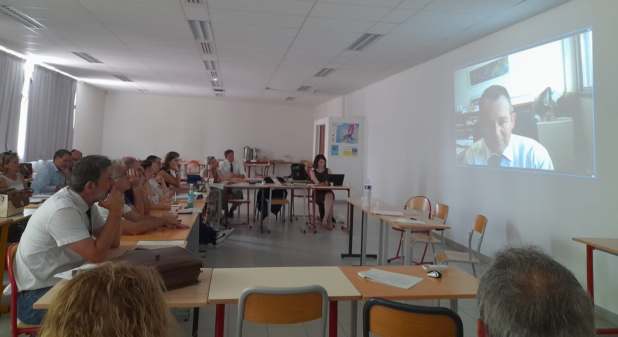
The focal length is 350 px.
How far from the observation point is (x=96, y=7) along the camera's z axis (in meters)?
4.08

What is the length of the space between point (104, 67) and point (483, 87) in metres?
7.35

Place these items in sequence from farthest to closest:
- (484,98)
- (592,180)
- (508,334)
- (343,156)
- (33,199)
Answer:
(343,156) → (484,98) → (33,199) → (592,180) → (508,334)

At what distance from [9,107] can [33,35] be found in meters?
1.68

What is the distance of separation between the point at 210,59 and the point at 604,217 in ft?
19.6

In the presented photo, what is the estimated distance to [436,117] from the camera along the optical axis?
221 inches

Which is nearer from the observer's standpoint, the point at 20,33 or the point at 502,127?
the point at 502,127

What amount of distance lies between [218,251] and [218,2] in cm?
305

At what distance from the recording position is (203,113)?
11781 mm

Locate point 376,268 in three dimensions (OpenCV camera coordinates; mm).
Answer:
(427, 631, 2221)

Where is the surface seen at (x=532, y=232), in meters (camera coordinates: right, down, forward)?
(2.46, 0.71, 3.86)

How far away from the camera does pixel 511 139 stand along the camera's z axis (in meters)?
4.15

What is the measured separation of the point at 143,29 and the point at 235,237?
128 inches

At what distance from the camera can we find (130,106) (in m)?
11.4

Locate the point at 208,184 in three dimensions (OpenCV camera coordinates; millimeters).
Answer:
(-1578, 256, 5500)

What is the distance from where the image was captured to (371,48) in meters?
5.32

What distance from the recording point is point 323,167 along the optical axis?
6.92 m

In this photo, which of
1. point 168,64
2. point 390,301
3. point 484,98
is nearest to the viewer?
point 390,301

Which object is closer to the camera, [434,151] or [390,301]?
[390,301]

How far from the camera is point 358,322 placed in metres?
2.89

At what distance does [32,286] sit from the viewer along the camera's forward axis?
1821 mm

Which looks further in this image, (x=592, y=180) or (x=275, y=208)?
(x=275, y=208)

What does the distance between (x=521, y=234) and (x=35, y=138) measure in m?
8.84
